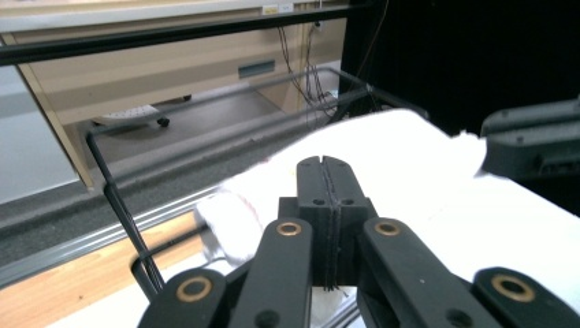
**What's the z-distance of the spot at column 356, row 190 from the camera?
A) 8.4 cm
B) 34.9 cm
C) 17.2 cm
D) 4.1 cm**
A

**Depth estimate for the spot at column 487, row 239, please.
A) 176.5 cm
B) 45.4 cm
C) 89.6 cm
D) 23.1 cm**
B

**How far does the spot at column 487, row 239 sit from the spot at column 47, row 267?
A) 64.6 cm
B) 34.5 cm**
A

**How far away from the viewer does the spot at column 523, row 258 sit?
A) 194.7 cm
B) 43.1 cm
C) 414.1 cm
D) 91.6 cm**
B

**what depth is the spot at column 534, row 100 at
A) 102.3 cm
B) 169.3 cm**
A

**How do the spot at column 47, row 267 and the spot at column 189, row 142 compare, which is closer to the camera?
A) the spot at column 189, row 142
B) the spot at column 47, row 267**
B

